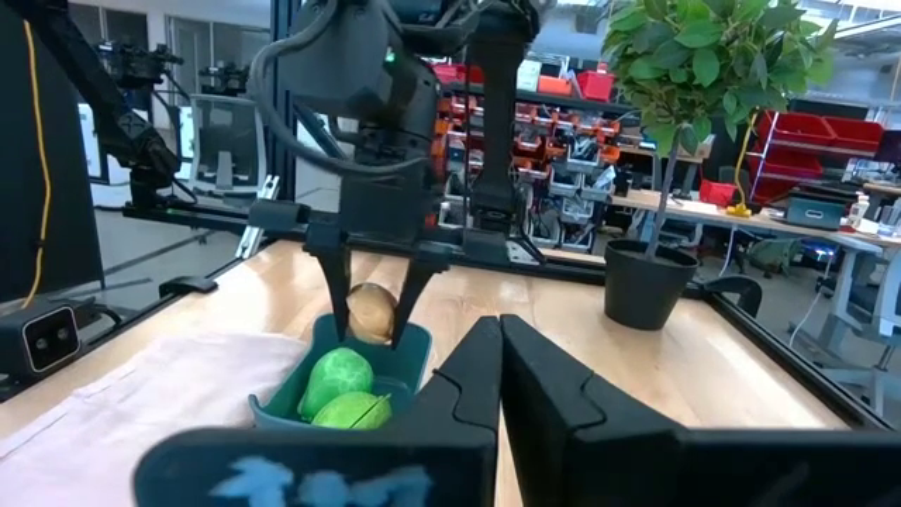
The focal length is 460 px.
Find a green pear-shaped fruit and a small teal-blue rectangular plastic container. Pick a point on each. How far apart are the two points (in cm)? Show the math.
Green pear-shaped fruit: at (342, 371), depth ≈ 34.4 cm
Small teal-blue rectangular plastic container: at (399, 364), depth ≈ 40.1 cm
Gap across the image ≈ 3.7 cm
Depth gap = 40.1 - 34.4 = 5.7 cm
Distance = sqrt(gap across the image^2 + depth gap^2) = sqrt(3.7^2 + 5.7^2) = 6.8 cm
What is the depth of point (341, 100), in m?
0.255
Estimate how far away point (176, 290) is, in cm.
52.8
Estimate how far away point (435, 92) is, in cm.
33.8
